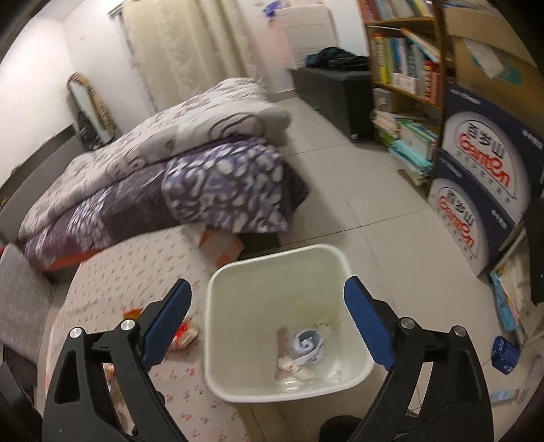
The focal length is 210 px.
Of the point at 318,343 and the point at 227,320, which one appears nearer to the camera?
the point at 227,320

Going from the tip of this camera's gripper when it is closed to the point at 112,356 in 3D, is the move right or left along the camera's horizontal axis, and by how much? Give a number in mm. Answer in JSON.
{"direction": "left", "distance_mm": 56}

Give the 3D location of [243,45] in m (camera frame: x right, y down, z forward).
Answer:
(-0.259, -1.872, 1.573)

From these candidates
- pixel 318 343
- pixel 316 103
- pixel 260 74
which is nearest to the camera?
pixel 318 343

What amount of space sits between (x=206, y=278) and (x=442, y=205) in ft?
2.503

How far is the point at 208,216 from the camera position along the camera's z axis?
48.8 centimetres

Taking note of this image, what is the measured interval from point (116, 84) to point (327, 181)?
2.784m

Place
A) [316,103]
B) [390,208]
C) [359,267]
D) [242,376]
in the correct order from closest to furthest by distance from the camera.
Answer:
[242,376], [359,267], [390,208], [316,103]

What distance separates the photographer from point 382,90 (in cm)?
70.5

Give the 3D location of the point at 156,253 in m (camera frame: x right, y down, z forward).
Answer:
(-0.247, 0.061, 0.414)

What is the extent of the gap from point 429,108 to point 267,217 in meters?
0.977

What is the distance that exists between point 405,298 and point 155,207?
70.1 centimetres

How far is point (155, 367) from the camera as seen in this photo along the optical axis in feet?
0.785

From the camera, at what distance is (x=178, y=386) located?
214 mm

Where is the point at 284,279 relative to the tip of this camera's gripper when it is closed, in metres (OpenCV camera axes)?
(0.029, 0.060, 0.241)

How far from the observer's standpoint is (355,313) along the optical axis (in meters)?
0.091

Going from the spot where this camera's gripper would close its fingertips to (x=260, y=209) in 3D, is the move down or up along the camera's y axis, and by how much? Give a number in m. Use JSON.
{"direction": "up", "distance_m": 0.072}

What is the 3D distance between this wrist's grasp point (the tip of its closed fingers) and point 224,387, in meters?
0.217

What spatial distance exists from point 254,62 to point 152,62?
1.190 m

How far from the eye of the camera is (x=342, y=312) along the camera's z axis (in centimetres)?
34.9

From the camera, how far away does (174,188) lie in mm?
451

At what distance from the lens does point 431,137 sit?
535 millimetres

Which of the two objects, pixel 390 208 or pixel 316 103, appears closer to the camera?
pixel 390 208

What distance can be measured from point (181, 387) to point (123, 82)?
2.984 metres

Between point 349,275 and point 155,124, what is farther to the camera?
point 155,124

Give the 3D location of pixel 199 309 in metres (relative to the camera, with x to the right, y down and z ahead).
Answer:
(-0.110, 0.135, 0.304)

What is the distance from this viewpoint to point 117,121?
6.489 feet
